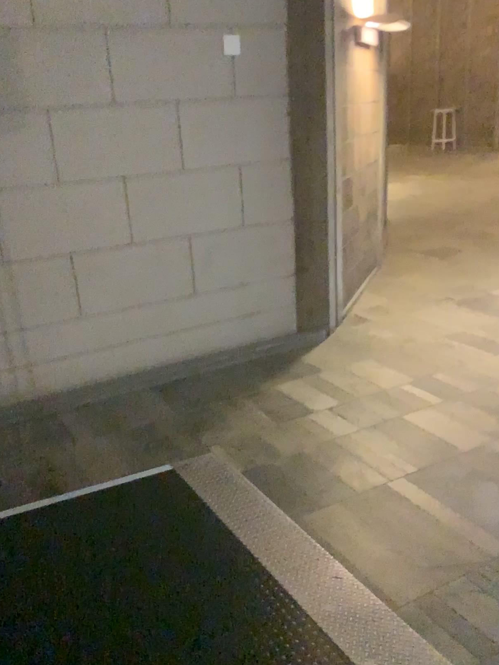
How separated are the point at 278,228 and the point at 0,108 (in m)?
1.91

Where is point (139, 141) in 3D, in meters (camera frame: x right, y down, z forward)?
(-0.65, -1.13, 3.90)

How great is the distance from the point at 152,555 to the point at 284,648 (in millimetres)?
663

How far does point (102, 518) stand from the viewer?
105 inches

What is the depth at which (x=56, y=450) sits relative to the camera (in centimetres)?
332

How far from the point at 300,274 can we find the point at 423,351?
103cm

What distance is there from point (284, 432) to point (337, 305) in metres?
1.77

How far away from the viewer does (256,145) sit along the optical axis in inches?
169

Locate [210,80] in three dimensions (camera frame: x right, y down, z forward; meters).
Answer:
(-0.24, -1.54, 4.02)

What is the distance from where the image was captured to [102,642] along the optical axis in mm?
2027

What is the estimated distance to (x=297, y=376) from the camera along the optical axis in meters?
4.07

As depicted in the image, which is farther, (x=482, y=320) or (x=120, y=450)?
(x=482, y=320)

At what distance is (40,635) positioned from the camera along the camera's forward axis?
204 cm

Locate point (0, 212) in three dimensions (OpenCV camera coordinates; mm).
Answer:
(-1367, -657, 3601)

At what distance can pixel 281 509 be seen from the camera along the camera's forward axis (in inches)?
107

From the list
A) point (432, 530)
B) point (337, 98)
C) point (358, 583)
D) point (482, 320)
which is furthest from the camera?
point (482, 320)

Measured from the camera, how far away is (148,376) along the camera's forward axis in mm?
4204

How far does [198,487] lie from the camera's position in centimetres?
290

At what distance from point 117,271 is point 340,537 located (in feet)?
7.31

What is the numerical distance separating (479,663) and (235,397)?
2123mm

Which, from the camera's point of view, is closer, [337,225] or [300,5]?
[300,5]

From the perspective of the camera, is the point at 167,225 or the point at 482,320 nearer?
the point at 167,225

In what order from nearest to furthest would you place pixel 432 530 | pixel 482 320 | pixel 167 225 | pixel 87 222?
pixel 432 530 → pixel 87 222 → pixel 167 225 → pixel 482 320
